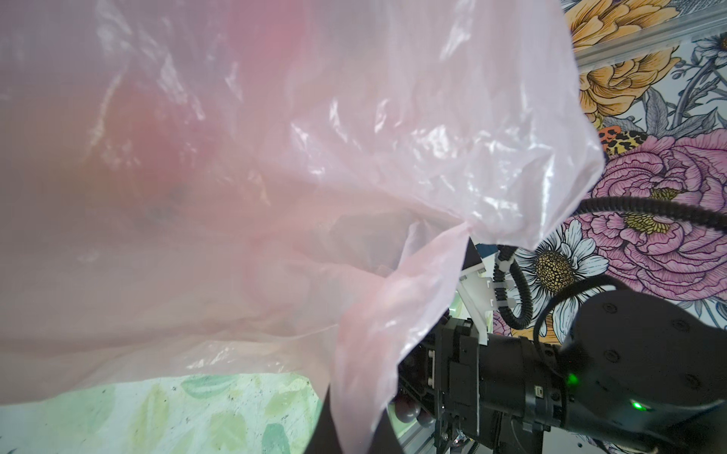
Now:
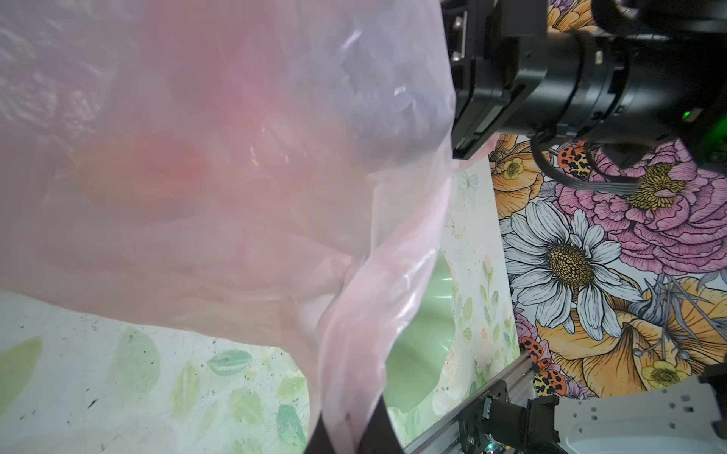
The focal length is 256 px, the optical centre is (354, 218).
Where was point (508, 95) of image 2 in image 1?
moved
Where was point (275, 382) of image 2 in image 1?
[264, 399]
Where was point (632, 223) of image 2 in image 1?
[624, 242]
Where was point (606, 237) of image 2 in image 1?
[595, 252]
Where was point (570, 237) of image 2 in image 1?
[561, 246]
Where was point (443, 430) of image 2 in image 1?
[421, 428]
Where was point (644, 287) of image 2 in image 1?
hidden
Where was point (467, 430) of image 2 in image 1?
[443, 426]
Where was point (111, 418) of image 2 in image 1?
out of view
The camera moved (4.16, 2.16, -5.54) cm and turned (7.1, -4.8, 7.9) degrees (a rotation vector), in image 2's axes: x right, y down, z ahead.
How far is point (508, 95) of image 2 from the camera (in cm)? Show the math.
Match in image 1: it moved, so can't triangulate
Depth ~ 13.1 cm
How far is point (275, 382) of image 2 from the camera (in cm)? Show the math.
Match in image 1: (264, 399)
Lens distortion: small, but non-square pixels can throw off triangulation
Depth ~ 24.9 cm
